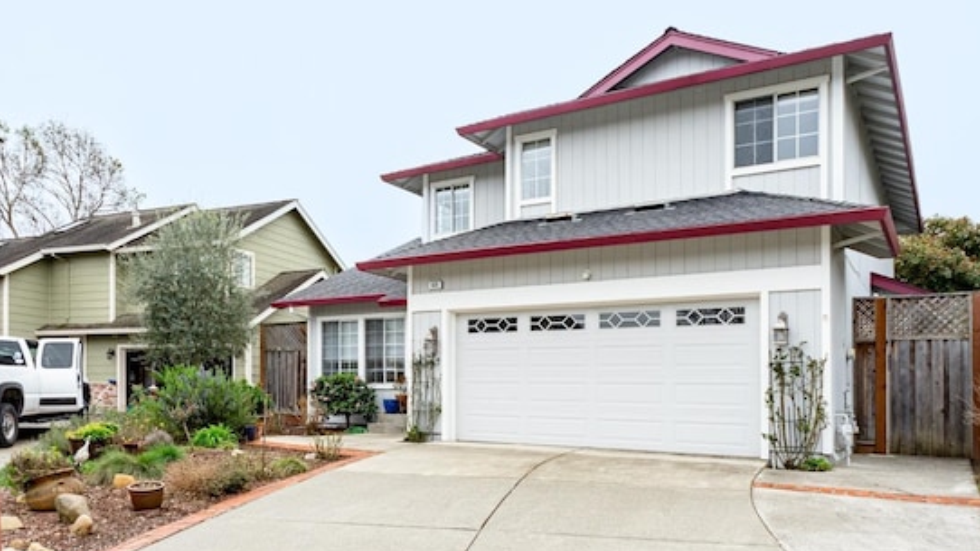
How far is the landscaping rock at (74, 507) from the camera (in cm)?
584.0
